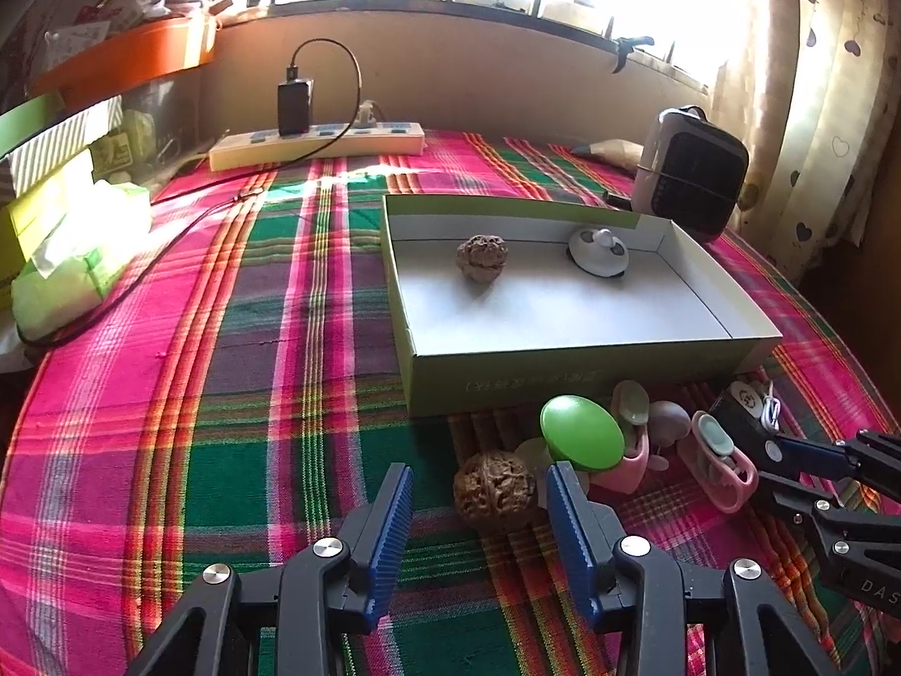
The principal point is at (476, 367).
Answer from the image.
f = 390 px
Input: Determine the 3D coordinates of the walnut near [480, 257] in the camera frame, defined as x right, y down, z forward, and express them in centimetres.
Output: (0.1, -6.5, 20.9)
Input: Locate the green disc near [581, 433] in 3D relative to the camera. Output x, y, z in centimetres, where the axes are x right, y down, z forward.
Output: (3.5, 2.0, 12.7)
Input: What are the coordinates, in centimetres, of the white round gadget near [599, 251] in a camera-centered frame with axes x right, y down, z forward?
Output: (8.5, -8.6, 25.4)
